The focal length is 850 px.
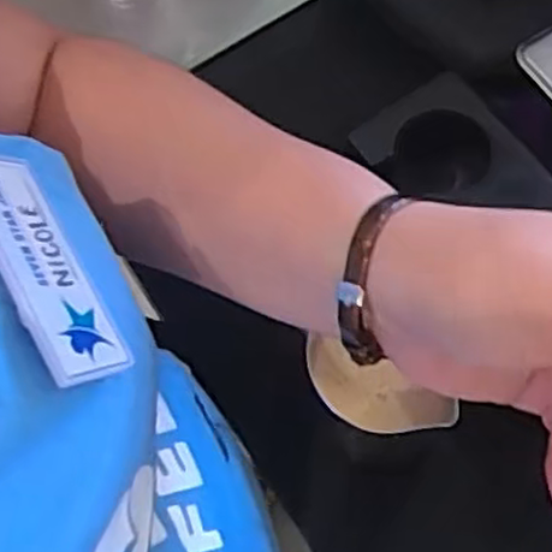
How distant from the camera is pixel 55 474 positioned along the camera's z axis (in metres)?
0.23

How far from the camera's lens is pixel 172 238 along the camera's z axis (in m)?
0.34

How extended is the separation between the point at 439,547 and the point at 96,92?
14.10 inches

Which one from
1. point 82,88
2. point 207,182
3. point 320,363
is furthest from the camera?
point 320,363

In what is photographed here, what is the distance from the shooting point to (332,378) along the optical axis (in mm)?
533

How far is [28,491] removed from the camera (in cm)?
22.4

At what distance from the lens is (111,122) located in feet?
1.10

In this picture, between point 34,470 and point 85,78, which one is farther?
point 85,78

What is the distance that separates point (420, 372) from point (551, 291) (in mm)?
66

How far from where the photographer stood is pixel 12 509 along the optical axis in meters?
0.22

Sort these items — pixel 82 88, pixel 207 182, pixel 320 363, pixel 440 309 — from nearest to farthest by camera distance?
pixel 440 309
pixel 207 182
pixel 82 88
pixel 320 363

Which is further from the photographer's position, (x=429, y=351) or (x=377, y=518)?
(x=377, y=518)

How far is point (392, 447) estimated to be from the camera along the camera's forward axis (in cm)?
55.3

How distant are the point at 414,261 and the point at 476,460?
12.77 inches

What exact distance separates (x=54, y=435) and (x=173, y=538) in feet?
0.37

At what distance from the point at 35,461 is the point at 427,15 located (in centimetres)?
53.0

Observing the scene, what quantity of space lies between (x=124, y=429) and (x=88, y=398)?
0.02 meters

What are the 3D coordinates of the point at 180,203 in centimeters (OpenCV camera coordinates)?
(-3.5, -2.7, 32.0)

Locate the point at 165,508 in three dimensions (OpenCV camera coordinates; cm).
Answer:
(-4.1, 8.6, 33.3)

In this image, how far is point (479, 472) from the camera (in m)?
0.54

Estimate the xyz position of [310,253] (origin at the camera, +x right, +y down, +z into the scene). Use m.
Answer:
(0.012, -0.008, 0.286)

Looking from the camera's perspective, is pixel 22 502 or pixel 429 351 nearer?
pixel 22 502

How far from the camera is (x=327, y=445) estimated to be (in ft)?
1.83
